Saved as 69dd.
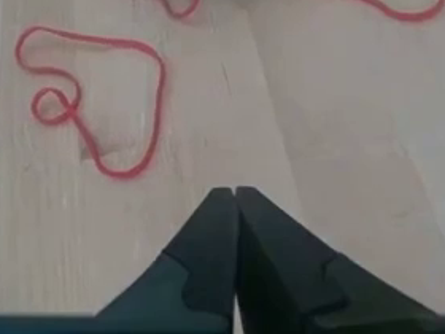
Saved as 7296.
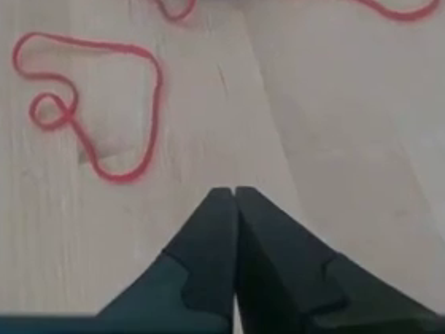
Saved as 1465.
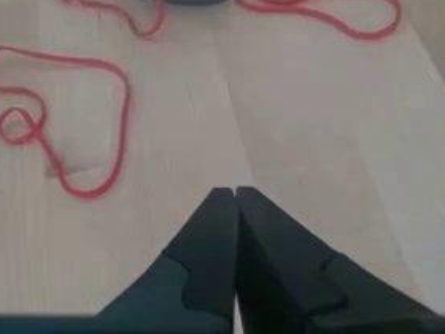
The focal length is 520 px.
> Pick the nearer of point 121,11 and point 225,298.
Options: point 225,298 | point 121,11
point 225,298
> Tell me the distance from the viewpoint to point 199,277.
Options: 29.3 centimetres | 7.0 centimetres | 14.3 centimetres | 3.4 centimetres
7.0 centimetres
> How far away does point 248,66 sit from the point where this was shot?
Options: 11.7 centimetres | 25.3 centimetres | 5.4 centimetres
25.3 centimetres
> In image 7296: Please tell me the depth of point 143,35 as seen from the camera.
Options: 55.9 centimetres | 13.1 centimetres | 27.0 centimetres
27.0 centimetres
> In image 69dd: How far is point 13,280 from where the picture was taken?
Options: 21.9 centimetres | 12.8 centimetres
21.9 centimetres
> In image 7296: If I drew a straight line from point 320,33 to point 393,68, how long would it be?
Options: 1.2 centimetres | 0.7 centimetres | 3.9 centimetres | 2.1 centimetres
3.9 centimetres
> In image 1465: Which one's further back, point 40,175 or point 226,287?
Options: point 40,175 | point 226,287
point 40,175
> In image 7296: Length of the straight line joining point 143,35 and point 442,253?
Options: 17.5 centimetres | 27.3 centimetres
17.5 centimetres
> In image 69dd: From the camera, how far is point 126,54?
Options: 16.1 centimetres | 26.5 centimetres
26.5 centimetres
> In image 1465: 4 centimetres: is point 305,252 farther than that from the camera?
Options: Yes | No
Yes
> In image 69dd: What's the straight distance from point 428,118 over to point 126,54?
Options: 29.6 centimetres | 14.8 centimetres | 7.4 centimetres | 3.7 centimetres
14.8 centimetres
